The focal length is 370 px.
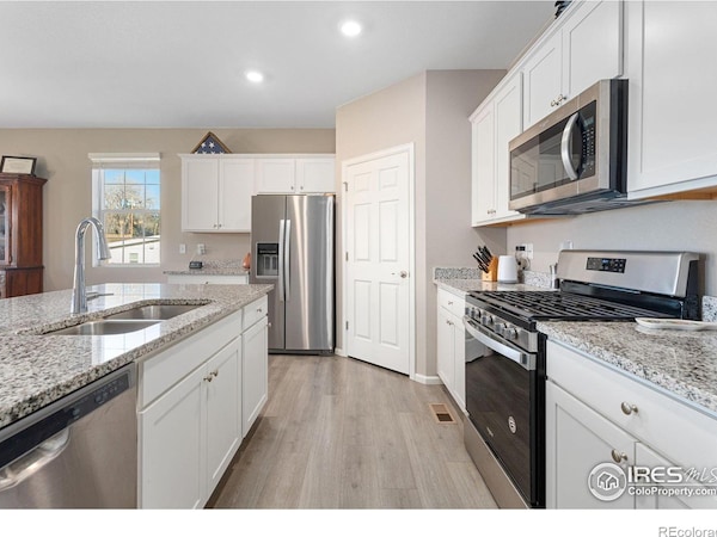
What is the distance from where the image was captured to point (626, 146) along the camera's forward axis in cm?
142

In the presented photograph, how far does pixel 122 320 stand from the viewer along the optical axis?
1547 millimetres

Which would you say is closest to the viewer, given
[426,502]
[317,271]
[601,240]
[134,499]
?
[134,499]

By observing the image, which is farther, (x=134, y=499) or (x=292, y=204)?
(x=292, y=204)

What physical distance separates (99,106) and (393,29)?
11.5ft

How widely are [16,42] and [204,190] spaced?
201 cm

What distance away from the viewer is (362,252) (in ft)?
12.3

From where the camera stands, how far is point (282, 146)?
4839 mm

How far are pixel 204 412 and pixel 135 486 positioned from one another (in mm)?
464

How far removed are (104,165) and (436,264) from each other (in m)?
4.58

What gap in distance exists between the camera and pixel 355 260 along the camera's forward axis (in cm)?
381

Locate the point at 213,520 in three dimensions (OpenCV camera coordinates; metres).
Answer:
(-0.23, 0.41, 0.59)

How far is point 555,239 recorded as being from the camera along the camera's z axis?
244cm

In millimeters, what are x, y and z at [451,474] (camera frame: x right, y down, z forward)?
(464, 1037, 1866)

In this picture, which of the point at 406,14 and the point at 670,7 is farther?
the point at 406,14

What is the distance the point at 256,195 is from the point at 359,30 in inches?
84.5

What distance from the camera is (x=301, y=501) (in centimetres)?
165

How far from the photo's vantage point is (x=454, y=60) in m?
3.06

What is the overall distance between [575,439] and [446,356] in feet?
5.55

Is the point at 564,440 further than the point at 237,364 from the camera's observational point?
No

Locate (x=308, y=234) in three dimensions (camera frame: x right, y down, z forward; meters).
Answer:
(-0.54, -0.37, 3.99)

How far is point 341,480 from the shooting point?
5.92 feet

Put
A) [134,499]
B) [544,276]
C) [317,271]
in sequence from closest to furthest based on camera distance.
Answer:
[134,499], [544,276], [317,271]
